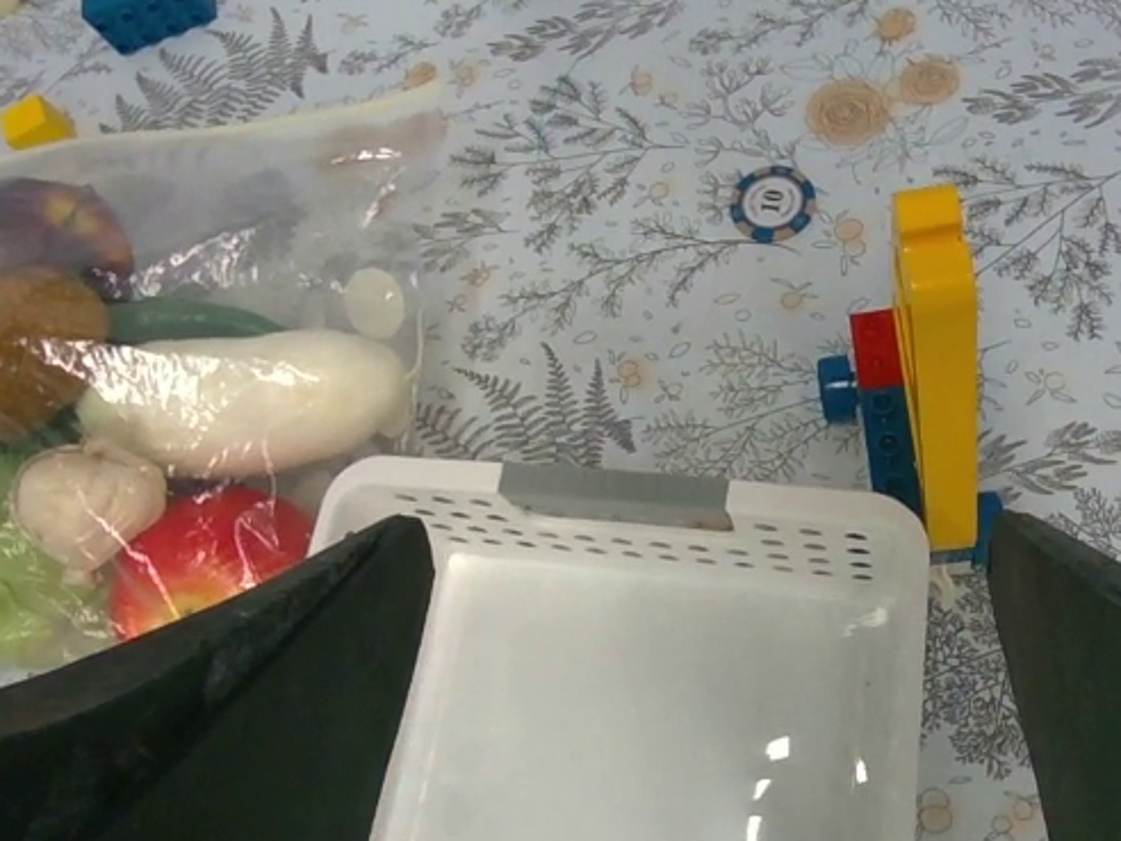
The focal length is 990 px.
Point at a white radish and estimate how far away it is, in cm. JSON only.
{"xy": [235, 406], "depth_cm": 37.5}
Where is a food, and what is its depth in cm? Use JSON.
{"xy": [228, 536], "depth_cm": 36.9}
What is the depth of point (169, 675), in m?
0.085
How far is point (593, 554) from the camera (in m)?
0.389
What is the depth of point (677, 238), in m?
0.459
